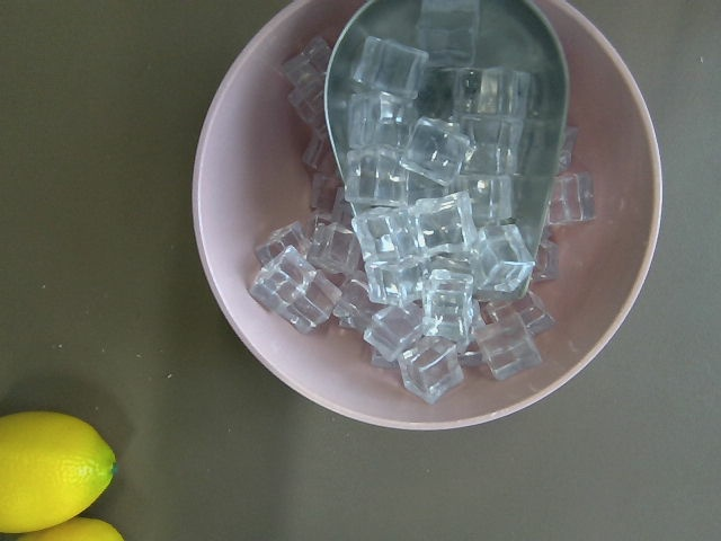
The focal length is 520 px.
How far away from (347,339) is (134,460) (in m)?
0.177

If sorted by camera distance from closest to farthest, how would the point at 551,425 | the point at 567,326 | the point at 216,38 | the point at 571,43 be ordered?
the point at 571,43 → the point at 567,326 → the point at 216,38 → the point at 551,425

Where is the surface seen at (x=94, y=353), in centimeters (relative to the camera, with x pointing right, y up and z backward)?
(-17.4, -5.5, -33.9)

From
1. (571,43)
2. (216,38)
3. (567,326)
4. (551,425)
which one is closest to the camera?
(571,43)

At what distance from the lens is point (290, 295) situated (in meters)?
0.261

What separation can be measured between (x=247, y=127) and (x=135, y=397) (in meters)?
0.201

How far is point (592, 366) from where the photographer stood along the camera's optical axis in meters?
0.329

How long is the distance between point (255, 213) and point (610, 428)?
10.21 inches

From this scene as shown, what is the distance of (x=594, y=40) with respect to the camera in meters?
0.214

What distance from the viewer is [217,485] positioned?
347mm

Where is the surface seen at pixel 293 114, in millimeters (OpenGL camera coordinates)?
(-36, 82, -275)

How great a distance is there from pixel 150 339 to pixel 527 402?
9.25 inches

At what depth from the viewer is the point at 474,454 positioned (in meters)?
0.339

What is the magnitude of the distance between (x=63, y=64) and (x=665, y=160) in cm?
36.9

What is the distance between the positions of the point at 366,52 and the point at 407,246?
0.282 ft

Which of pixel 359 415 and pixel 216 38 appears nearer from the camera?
pixel 359 415

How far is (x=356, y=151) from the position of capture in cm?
23.6

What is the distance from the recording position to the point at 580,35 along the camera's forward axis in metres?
0.217

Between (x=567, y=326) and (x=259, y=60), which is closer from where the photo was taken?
(x=259, y=60)

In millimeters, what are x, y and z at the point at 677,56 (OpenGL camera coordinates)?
(186, 125, -305)

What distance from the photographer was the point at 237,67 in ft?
0.719

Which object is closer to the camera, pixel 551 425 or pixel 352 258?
pixel 352 258

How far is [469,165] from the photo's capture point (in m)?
0.232
